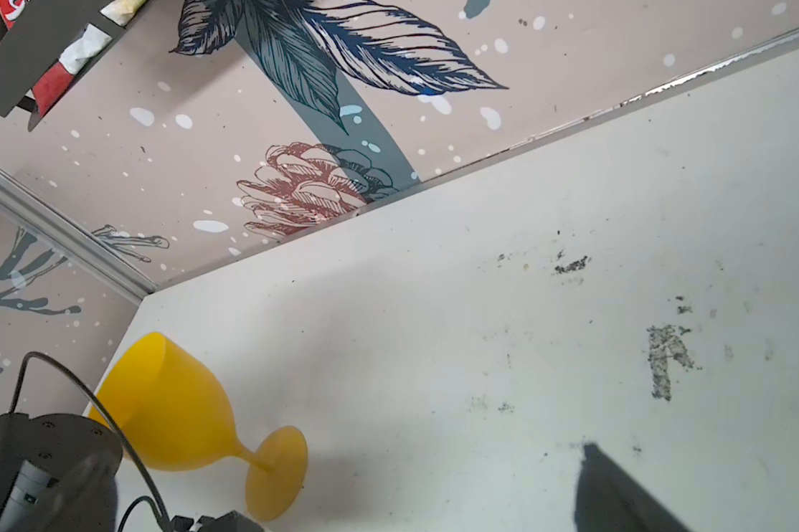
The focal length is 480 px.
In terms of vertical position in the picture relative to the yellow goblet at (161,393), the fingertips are further down.
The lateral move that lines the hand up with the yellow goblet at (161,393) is 12.8 centimetres left.
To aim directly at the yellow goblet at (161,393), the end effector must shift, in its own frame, down.
